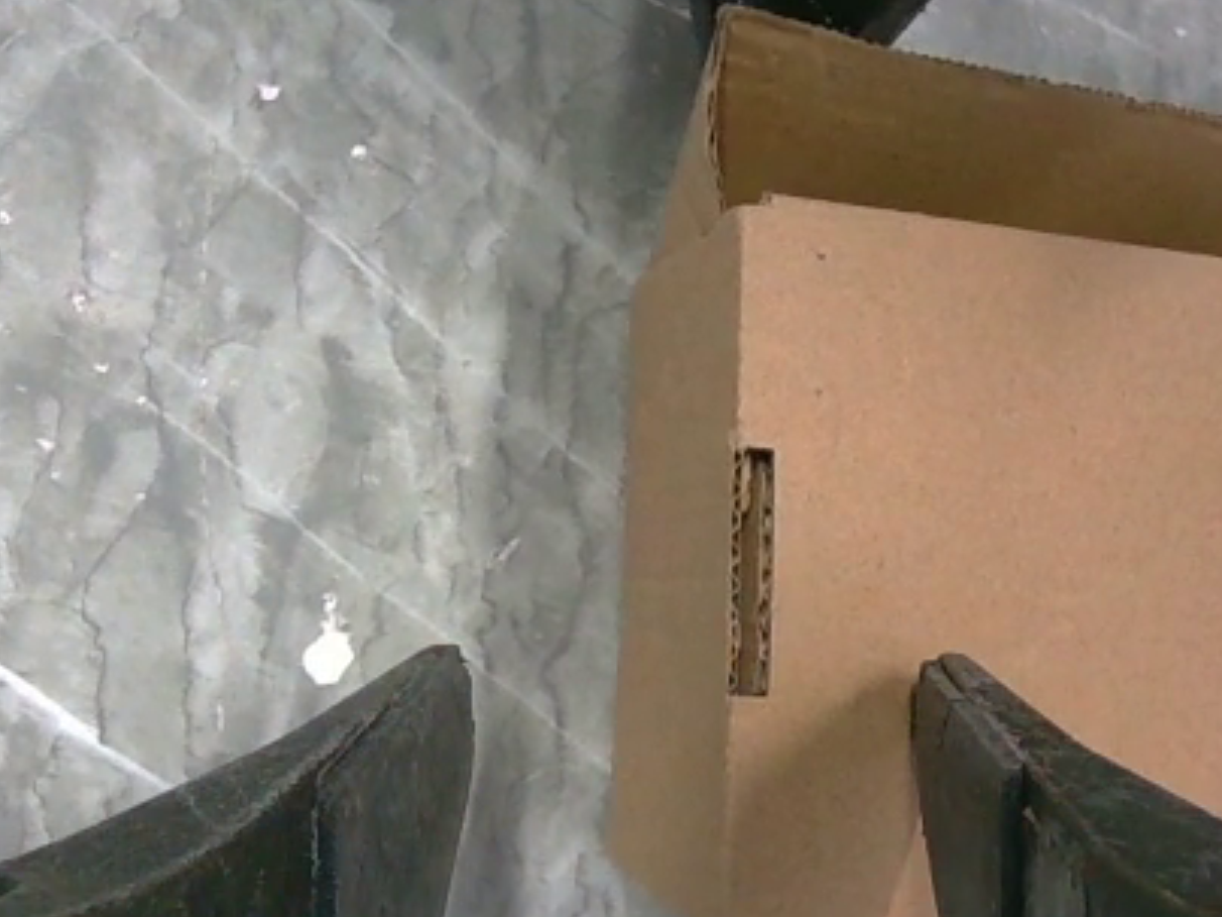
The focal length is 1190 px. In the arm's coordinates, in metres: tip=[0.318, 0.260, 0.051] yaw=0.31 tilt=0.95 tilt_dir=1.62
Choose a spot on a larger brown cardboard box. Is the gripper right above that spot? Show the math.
Larger brown cardboard box: at (1087, 394)
Spot straight below the gripper: (712, 664)
Offset right in the image ≈ 0.050 m
Offset up in the image ≈ 0.035 m
Image right, in the arm's axes = (cos(yaw), sin(yaw)) = (cos(0.31), sin(0.31)) = (0.952, 0.305)
Image up, in the arm's axes = (-sin(yaw), cos(yaw)) = (-0.305, 0.952)
Move = offset right * image right + offset up * image up = 0.050 * (0.952, 0.305) + 0.035 * (-0.305, 0.952) = (0.037, 0.049) m
New position = tip + move = (0.318, 0.260) + (0.037, 0.049) = (0.355, 0.309) m
Distance to move = sqrt(0.037^2 + 0.049^2) = 0.061 m
Lined up (within 0.02 m)? 0.061 >= 0.02, so no
